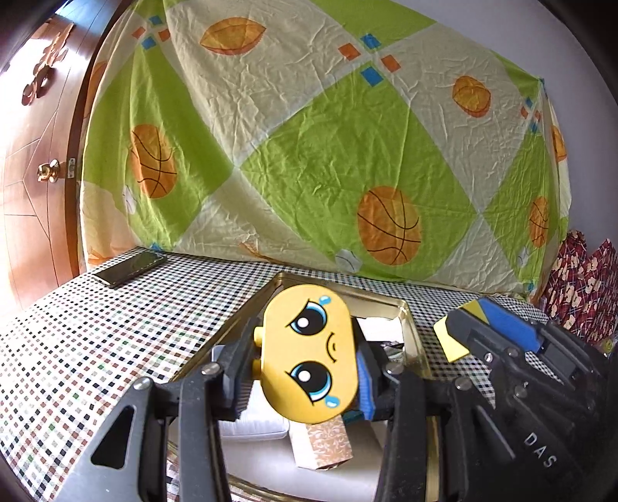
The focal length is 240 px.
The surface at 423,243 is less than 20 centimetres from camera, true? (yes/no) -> no
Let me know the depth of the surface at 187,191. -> approx. 42.1 centimetres
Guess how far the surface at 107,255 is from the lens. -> approx. 45.7 centimetres
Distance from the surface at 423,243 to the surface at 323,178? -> approx. 25.1 centimetres
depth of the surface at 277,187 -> approx. 42.5 centimetres
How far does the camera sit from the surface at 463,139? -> approx. 38.0 centimetres
